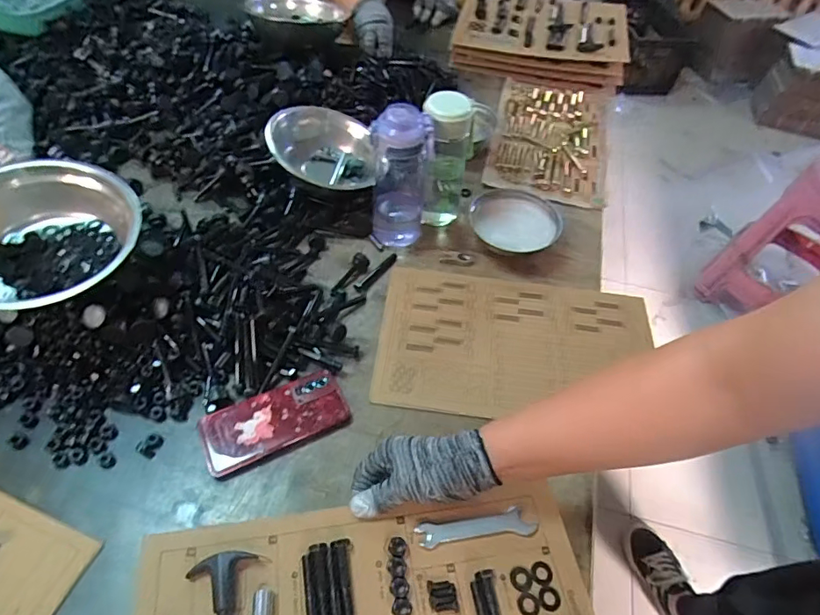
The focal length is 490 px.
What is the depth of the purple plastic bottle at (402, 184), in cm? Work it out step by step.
Opposite edges: (401, 102), (404, 248)
True size across the view: about 21.6 cm
Size in the image = sqrt((404 - 401)^2 + (248 - 102)^2) = 146 px
Distance = focal length * true size / size in the image = 490 * 21.6 / 146 = 72.5 cm
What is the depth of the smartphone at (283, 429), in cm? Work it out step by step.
Opposite edges: (203, 449), (341, 389)
True size across the view: about 18.2 cm
Size in the image = sqrt((341 - 203)^2 + (449 - 389)^2) = 150 px
Distance = focal length * true size / size in the image = 490 * 18.2 / 150 = 59.5 cm
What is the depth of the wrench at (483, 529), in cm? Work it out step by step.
Opposite edges: (419, 538), (537, 523)
True size across the view: about 11.5 cm
Size in the image = sqrt((537 - 419)^2 + (538 - 523)^2) = 119 px
Distance = focal length * true size / size in the image = 490 * 11.5 / 119 = 47.4 cm
